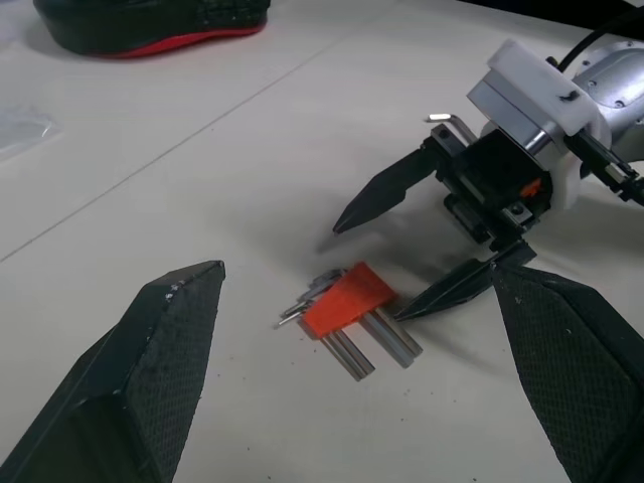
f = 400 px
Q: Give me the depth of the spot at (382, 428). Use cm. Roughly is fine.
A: 18 centimetres
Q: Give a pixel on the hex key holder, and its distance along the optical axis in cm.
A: (344, 298), 22 centimetres
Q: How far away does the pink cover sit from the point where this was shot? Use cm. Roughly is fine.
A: Not in frame
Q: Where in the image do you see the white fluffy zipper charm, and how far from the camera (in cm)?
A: Can't see any white fluffy zipper charm
